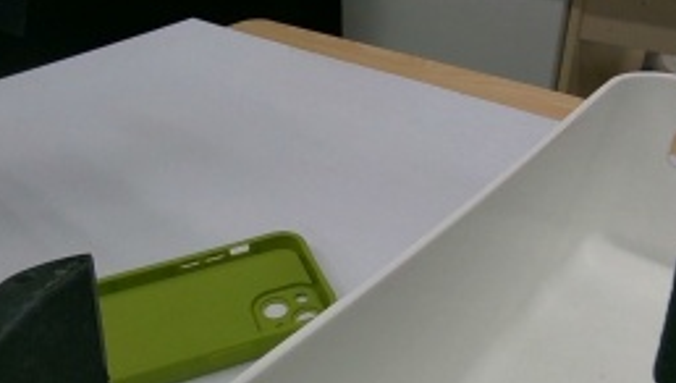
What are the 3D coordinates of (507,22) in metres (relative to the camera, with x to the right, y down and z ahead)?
(0.457, -0.455, 1.588)

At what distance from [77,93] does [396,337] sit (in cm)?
48.3

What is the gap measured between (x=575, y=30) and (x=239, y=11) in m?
0.841

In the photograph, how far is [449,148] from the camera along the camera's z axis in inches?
16.33

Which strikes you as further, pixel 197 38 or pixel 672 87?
pixel 197 38

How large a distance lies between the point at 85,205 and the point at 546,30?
1.413 meters

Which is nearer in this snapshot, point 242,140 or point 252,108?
point 242,140

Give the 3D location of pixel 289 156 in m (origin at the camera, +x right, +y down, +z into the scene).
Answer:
(-0.035, -0.025, 0.419)

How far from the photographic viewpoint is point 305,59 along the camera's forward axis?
1.945 feet

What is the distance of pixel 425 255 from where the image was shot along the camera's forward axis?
0.172m

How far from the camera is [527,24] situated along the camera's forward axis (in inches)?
61.04

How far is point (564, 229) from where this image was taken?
274 mm

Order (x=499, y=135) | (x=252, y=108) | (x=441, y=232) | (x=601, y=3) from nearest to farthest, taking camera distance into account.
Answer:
(x=441, y=232), (x=499, y=135), (x=252, y=108), (x=601, y=3)

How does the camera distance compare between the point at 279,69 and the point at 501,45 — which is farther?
the point at 501,45

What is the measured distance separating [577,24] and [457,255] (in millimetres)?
1474

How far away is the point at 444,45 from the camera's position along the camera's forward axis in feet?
5.759

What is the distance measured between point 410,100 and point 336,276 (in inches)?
9.11

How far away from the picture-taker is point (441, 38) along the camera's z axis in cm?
175.3

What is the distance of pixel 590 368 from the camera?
0.240m

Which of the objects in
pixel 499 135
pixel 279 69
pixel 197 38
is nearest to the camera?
pixel 499 135

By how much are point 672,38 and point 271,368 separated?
1502 mm

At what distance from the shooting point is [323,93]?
516 mm

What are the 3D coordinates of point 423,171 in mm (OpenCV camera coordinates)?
(57, -13, 389)
